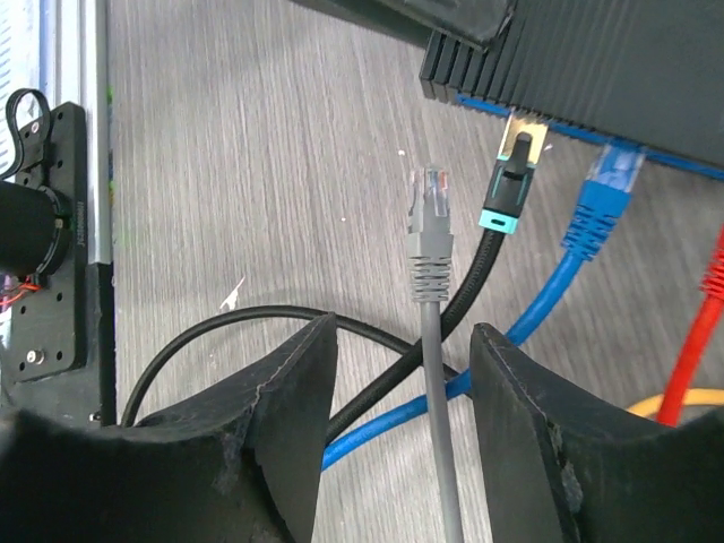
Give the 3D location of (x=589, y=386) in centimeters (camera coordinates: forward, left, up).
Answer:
(18.9, -9.2, -4.6)

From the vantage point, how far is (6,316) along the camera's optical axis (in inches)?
15.20

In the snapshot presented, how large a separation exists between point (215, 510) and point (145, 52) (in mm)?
384

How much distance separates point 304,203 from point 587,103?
0.579 ft

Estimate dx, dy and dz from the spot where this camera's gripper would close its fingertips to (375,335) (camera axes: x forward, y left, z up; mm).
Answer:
(77, 5, -12)

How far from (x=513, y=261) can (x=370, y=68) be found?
0.135 meters

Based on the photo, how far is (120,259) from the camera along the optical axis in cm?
34.2

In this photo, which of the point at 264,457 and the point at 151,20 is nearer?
the point at 264,457

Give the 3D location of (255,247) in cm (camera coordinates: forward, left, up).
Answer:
(28.6, 6.0, 1.4)

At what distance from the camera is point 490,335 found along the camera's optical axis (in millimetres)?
121

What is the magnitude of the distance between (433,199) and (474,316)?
8.9 centimetres

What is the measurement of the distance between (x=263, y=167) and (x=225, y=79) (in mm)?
74

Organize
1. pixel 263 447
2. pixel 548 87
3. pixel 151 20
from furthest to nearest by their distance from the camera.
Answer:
pixel 151 20
pixel 548 87
pixel 263 447

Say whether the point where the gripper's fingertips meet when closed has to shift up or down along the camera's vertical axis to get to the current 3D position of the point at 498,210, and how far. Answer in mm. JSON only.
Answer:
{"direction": "up", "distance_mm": 36}

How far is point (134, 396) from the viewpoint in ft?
0.886

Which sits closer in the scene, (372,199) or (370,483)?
(370,483)

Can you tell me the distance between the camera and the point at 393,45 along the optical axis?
0.861ft

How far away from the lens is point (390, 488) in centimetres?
22.3

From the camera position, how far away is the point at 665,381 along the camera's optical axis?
0.176 meters

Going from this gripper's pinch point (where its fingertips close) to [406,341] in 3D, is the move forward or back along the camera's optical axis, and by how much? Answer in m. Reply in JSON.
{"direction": "forward", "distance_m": 0.082}

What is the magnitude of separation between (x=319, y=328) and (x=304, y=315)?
0.380ft

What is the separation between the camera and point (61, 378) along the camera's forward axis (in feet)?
1.136

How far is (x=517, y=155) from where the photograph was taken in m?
0.140

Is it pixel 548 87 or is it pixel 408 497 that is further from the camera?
pixel 408 497

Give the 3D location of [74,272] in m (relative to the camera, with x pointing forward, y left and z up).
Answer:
(0.345, 0.192, 0.000)

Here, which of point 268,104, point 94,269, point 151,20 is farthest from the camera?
point 151,20

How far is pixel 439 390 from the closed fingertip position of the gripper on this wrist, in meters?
0.024
